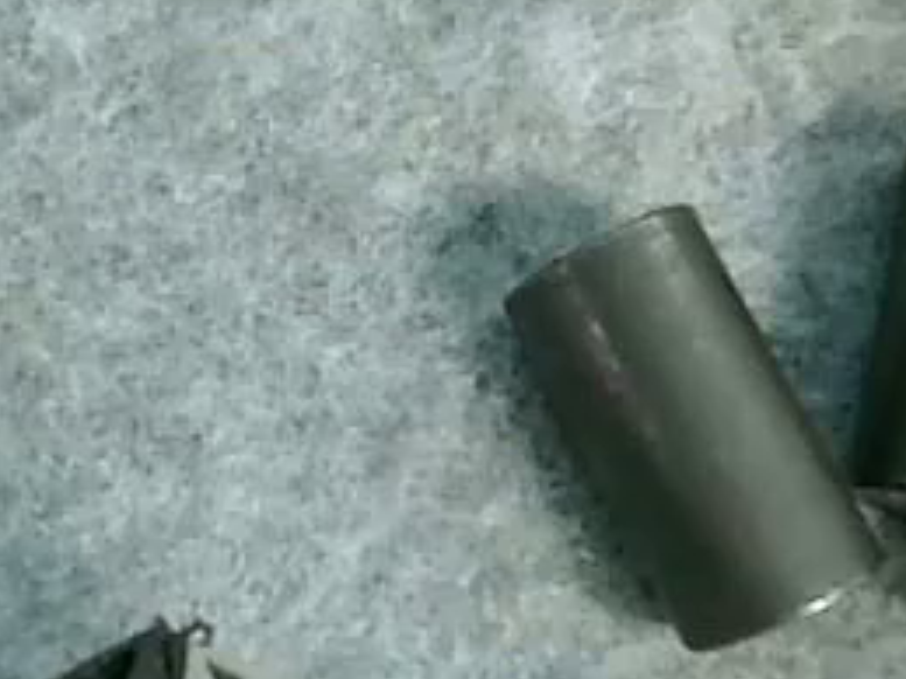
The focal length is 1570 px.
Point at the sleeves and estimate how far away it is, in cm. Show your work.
Location: (690, 425)
Opposite edges: (580, 244), (794, 617)
Size in pixels = √((794 - 580)² + (617 - 244)²) = 430 px
Physical size ≈ 3.4 cm
Distance from the camera = focal length · physical size / size in pixels = 1570 · 3.4 / 430 = 12.4 cm
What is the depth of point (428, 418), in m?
0.141
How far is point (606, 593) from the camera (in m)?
0.139
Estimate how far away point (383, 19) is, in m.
0.144
